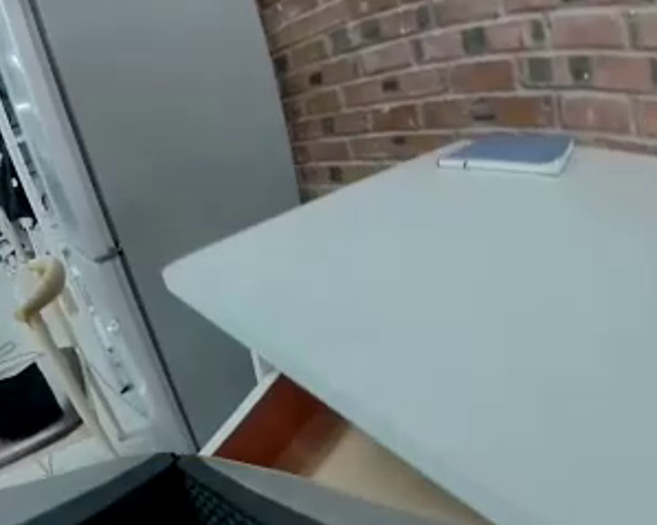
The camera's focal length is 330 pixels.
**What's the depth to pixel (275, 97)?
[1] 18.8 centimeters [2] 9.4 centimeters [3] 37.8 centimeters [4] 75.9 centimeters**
[4]

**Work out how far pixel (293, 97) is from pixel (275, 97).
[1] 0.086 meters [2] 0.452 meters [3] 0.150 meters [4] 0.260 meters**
[1]

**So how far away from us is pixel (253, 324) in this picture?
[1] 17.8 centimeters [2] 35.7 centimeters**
[1]

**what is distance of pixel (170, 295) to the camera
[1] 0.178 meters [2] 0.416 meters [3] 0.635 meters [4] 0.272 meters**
[3]

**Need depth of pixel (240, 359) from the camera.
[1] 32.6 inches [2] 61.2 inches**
[1]

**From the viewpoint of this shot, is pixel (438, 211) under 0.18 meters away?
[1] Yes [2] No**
[2]

